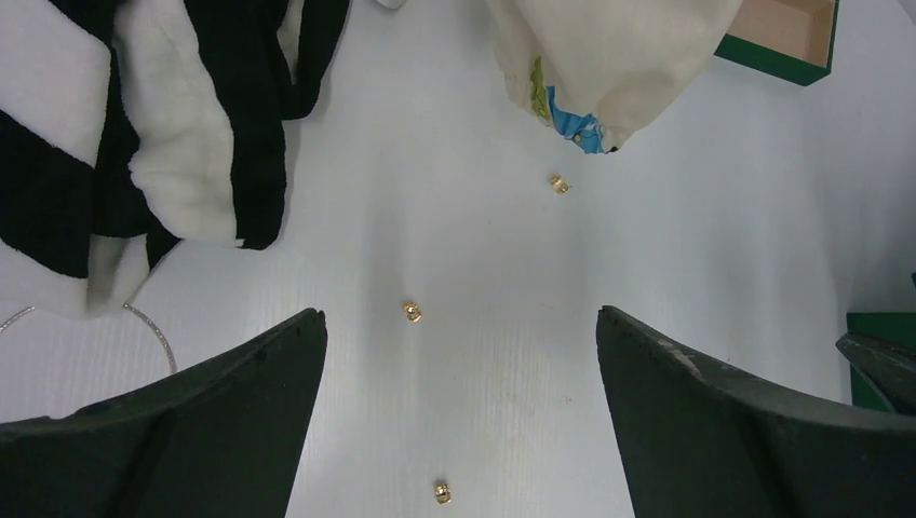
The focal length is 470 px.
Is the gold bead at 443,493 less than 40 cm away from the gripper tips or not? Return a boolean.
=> True
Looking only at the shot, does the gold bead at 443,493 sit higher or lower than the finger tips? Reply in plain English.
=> In the shot, the gold bead at 443,493 appears lower than the finger tips.
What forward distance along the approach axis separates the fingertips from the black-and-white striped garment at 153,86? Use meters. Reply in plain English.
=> The fingertips would come level with the black-and-white striped garment at 153,86 after a forward move of 0.165 m.
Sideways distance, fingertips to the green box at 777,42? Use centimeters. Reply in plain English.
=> With respect to the gripper tips, the lateral displacement of the green box at 777,42 is 26.9 cm right.
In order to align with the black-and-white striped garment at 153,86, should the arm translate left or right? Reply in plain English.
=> The lateral correction needed for the black-and-white striped garment at 153,86 is to the left.
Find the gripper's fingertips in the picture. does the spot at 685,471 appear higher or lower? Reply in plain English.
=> In the picture, the spot at 685,471 appears lower than the gripper's fingertips.
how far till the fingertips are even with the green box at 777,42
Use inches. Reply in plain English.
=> The approach depth from the fingertips to the green box at 777,42 is about 12.2 in.
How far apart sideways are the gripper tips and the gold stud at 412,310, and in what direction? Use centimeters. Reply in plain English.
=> To be in line with the gold stud at 412,310, the fingertips should slide 3.4 cm left.
